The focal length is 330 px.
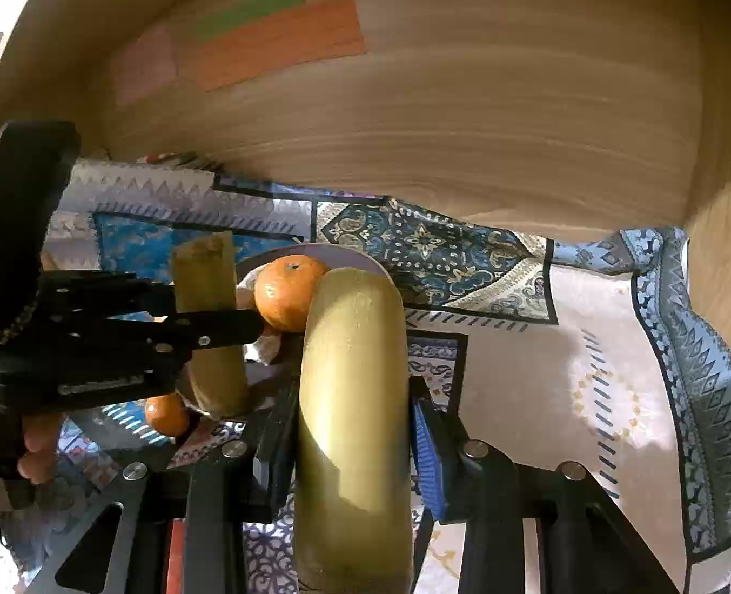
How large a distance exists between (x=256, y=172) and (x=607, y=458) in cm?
42.0

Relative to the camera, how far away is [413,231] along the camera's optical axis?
0.312 m

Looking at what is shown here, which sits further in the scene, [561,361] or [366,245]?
[366,245]

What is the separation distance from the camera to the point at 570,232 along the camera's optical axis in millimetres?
272

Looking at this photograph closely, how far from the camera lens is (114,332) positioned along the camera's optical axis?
0.336 feet

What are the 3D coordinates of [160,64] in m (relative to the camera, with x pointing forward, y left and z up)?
(0.280, 0.250, 0.294)

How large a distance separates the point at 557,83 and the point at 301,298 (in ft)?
0.877

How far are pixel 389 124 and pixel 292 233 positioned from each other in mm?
155

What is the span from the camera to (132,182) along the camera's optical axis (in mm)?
264

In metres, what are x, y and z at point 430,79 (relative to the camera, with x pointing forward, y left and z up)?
(0.235, -0.056, 0.183)

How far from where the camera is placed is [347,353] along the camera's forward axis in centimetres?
10.0

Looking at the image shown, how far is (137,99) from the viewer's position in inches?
12.69

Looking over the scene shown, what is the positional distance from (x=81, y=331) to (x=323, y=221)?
0.884 ft

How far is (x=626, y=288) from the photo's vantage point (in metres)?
0.244

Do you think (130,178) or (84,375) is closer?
(84,375)

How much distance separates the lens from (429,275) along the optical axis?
306mm

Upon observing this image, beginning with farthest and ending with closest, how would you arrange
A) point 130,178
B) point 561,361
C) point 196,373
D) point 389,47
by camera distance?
point 130,178
point 389,47
point 561,361
point 196,373

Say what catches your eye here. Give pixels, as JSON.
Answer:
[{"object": "plate", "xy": [350, 258]}]
